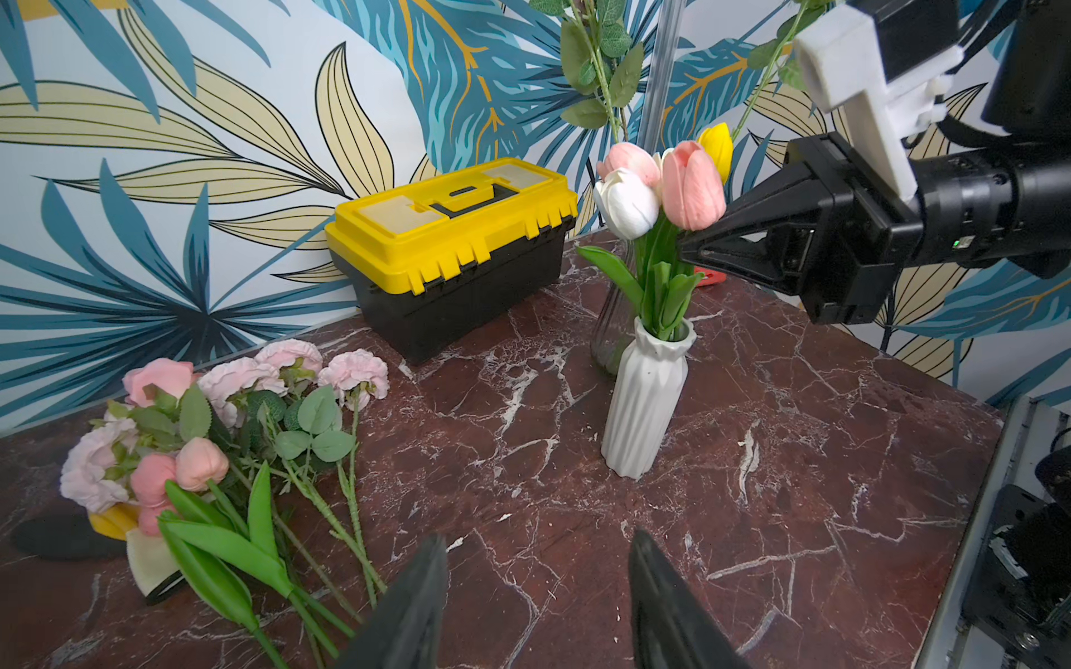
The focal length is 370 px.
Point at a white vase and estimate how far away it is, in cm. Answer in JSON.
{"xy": [652, 372], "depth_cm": 33.2}
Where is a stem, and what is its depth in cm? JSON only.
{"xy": [258, 633], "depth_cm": 29.1}
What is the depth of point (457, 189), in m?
0.559
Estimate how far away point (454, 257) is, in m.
0.472
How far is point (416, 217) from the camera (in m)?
0.481
